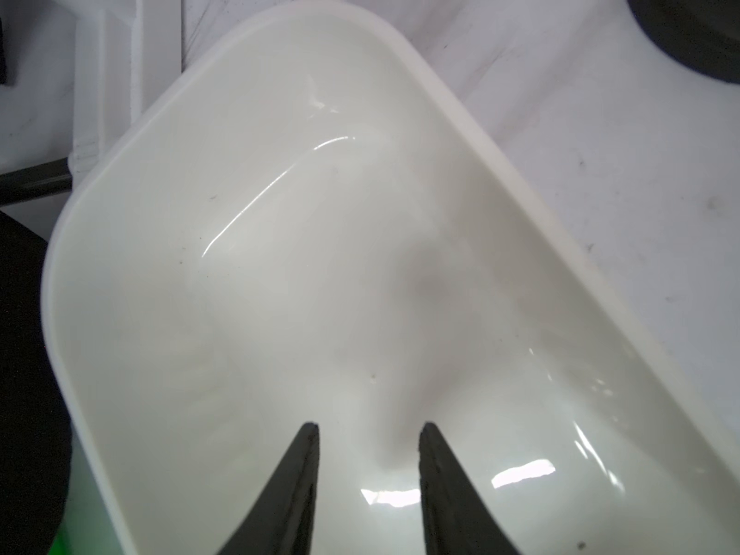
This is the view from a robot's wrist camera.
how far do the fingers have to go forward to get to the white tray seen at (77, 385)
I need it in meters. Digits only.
0.020
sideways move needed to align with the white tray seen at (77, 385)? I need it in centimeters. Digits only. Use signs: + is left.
+10.7
